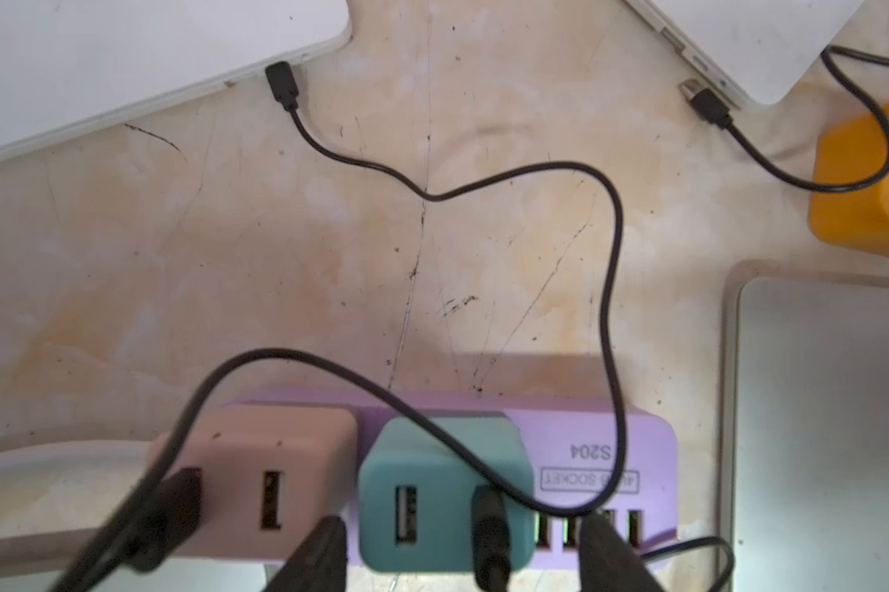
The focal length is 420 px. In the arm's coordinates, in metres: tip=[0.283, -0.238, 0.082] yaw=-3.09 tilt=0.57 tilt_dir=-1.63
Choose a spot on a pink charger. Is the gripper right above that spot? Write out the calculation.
Pink charger: pixel (269, 444)
Going straight down, the gripper lands at: (457, 538)
Offset right in the picture ≈ -0.042 m
Offset up in the picture ≈ 0.021 m
Picture right, in the arm's axes = (cos(yaw), sin(yaw)) = (cos(-3.09), sin(-3.09)) = (-0.999, -0.052)
Picture up, in the arm's axes = (-sin(yaw), cos(yaw)) = (0.052, -0.999)
Move = offset right · picture right + offset up · picture up = -0.042 · (-0.999, -0.052) + 0.021 · (0.052, -0.999) = (0.043, -0.019) m
Goal = tip + move = (0.283, -0.238) + (0.043, -0.019) = (0.326, -0.257) m
Length of the move = √(0.043² + (-0.019)²) = 0.047 m
Lined up (within 0.02 m)? 0.047 ≥ 0.02, so no
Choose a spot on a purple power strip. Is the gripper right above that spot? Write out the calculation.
Purple power strip: pixel (599, 444)
Going straight down, the gripper lands at: (457, 538)
Offset right in the picture ≈ 0.051 m
Offset up in the picture ≈ 0.009 m
Picture right, in the arm's axes = (cos(yaw), sin(yaw)) = (cos(-3.09), sin(-3.09)) = (-0.999, -0.052)
Picture up, in the arm's axes = (-sin(yaw), cos(yaw)) = (0.052, -0.999)
Move = offset right · picture right + offset up · picture up = 0.051 · (-0.999, -0.052) + 0.009 · (0.052, -0.999) = (-0.050, -0.012) m
Goal = tip + move = (0.283, -0.238) + (-0.050, -0.012) = (0.233, -0.250) m
Length of the move = √((-0.050)² + (-0.012)²) = 0.051 m
Lined up (within 0.02 m)? 0.051 ≥ 0.02, so no
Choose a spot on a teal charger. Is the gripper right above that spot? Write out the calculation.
Teal charger: pixel (385, 461)
Going straight down, the gripper lands at: (457, 538)
Offset right in the picture ≈ -0.016 m
Offset up in the picture ≈ 0.017 m
Picture right, in the arm's axes = (cos(yaw), sin(yaw)) = (cos(-3.09), sin(-3.09)) = (-0.999, -0.052)
Picture up, in the arm's axes = (-sin(yaw), cos(yaw)) = (0.052, -0.999)
Move = offset right · picture right + offset up · picture up = -0.016 · (-0.999, -0.052) + 0.017 · (0.052, -0.999) = (0.017, -0.016) m
Goal = tip + move = (0.283, -0.238) + (0.017, -0.016) = (0.300, -0.254) m
Length of the move = √(0.017² + (-0.016)²) = 0.023 m
Lined up (within 0.02 m)? 0.023 ≥ 0.02, so no
